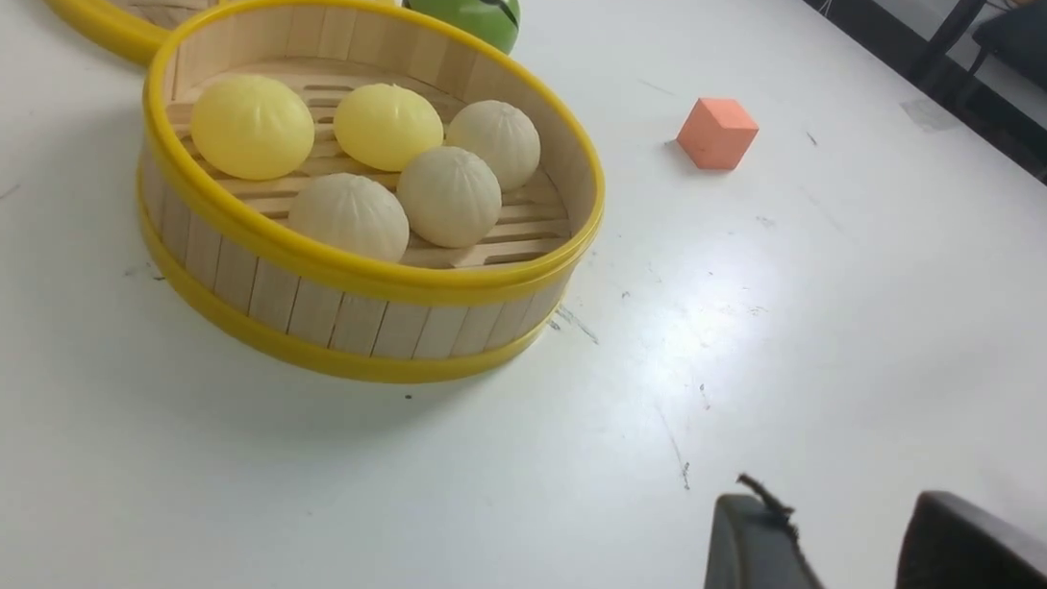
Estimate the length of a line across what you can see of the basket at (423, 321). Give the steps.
Physical size ≈ 19.7 cm
Opposite edges: (145, 141), (590, 242)
Size in the image = sqrt((590 - 145)^2 + (242 - 141)^2) = 456 px
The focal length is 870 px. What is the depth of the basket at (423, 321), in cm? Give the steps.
Depth = focal length * physical size / size in the image = 870 * 19.7 / 456 = 37.6 cm
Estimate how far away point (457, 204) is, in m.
0.41
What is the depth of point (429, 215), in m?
0.41
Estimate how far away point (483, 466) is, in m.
0.38
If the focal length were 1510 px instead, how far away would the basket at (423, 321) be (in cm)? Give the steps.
Depth = focal length * physical size / size in the image = 1510 * 19.7 / 456 = 65.2 cm
